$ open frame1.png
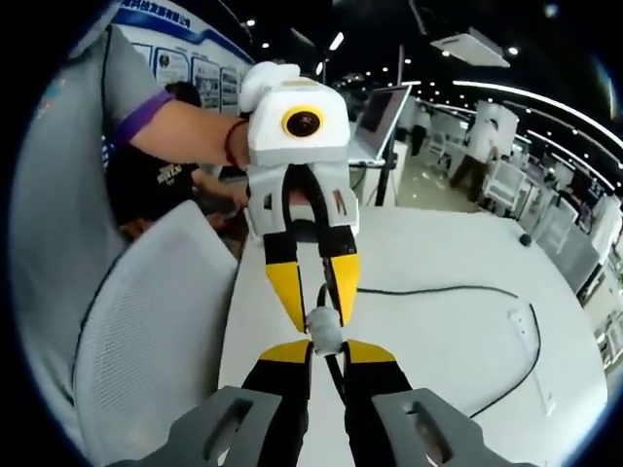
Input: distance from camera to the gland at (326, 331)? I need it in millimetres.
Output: It's 109 millimetres away.
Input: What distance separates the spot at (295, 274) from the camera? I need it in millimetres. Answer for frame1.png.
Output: Roughly 131 millimetres.
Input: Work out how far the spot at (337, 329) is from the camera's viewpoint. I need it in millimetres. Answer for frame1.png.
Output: Its depth is about 112 millimetres.
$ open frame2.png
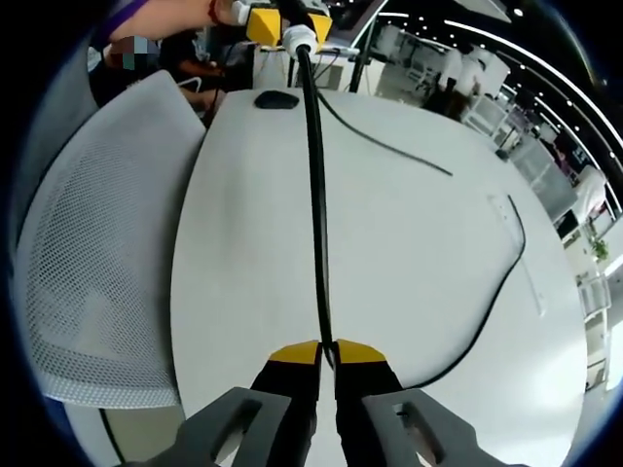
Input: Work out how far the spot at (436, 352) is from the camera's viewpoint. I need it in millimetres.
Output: It's roughly 171 millimetres from the lens.
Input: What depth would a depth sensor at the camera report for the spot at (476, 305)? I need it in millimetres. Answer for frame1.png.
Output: Close to 333 millimetres.
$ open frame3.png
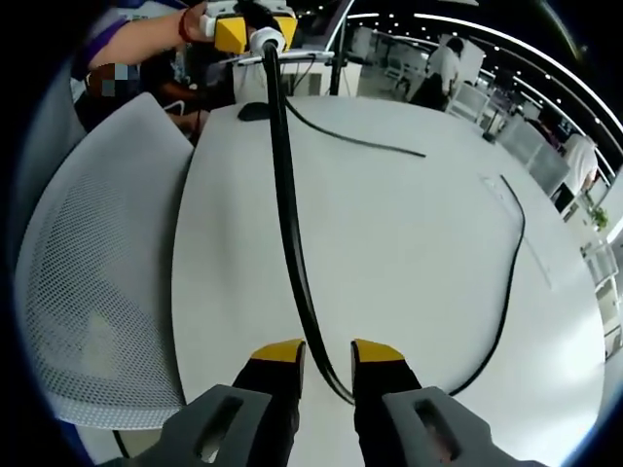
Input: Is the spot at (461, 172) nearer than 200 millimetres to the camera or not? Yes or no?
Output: No.
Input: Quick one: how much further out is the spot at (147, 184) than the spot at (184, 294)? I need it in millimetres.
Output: The gap is 41 millimetres.
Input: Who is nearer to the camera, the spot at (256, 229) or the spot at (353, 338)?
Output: The spot at (353, 338) is closest.
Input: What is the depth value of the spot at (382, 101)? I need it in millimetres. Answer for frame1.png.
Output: 554 millimetres or so.
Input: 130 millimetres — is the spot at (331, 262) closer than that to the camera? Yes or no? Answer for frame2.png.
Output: No.
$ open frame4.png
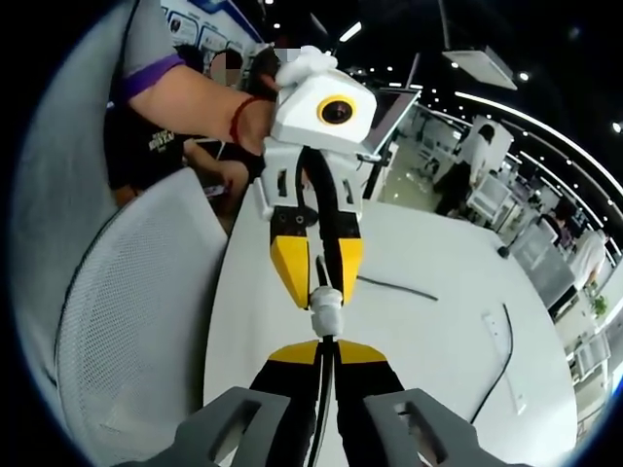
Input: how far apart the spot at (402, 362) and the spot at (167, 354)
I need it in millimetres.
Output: It comes to 342 millimetres.
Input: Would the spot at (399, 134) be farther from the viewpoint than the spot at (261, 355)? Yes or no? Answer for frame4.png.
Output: Yes.
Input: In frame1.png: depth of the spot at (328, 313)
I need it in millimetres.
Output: I'd say 122 millimetres.
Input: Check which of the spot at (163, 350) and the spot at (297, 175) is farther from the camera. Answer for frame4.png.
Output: Probably the spot at (163, 350).
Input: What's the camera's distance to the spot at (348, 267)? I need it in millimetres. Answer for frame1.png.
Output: Looks like 141 millimetres.
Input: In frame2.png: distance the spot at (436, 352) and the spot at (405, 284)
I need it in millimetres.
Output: Roughly 86 millimetres.
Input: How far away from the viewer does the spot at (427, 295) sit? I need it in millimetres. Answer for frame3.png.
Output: Roughly 190 millimetres.
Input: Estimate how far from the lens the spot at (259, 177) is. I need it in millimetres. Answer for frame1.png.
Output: The camera is 155 millimetres from the spot at (259, 177).
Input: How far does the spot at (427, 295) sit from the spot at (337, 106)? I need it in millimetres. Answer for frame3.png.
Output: They're about 512 millimetres apart.
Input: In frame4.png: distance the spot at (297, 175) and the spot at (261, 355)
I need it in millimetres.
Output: Estimated: 231 millimetres.
